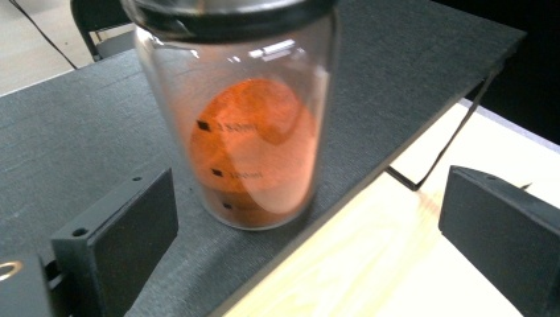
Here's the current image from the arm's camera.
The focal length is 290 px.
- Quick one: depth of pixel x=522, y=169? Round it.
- I'd estimate 43 cm.
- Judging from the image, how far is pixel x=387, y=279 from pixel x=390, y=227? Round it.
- Estimated: 7 cm.
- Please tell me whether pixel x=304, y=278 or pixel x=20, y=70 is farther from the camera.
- Pixel x=20, y=70, by depth.
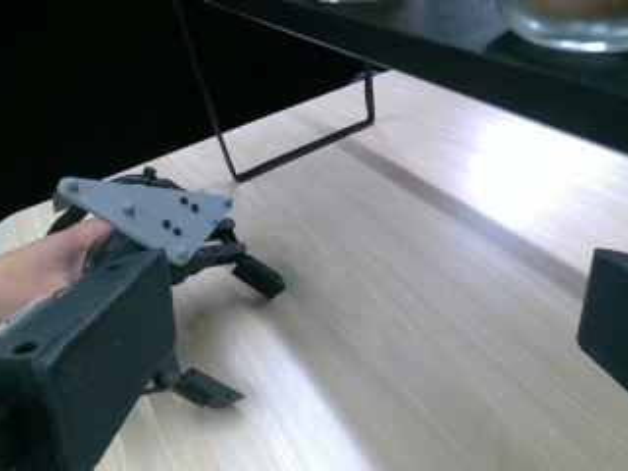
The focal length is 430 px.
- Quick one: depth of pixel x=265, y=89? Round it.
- I'd estimate 146 cm.
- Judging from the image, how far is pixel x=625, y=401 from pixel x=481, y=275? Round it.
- Estimated: 13 cm.
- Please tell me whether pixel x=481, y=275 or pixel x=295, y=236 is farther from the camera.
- Pixel x=295, y=236, by depth.
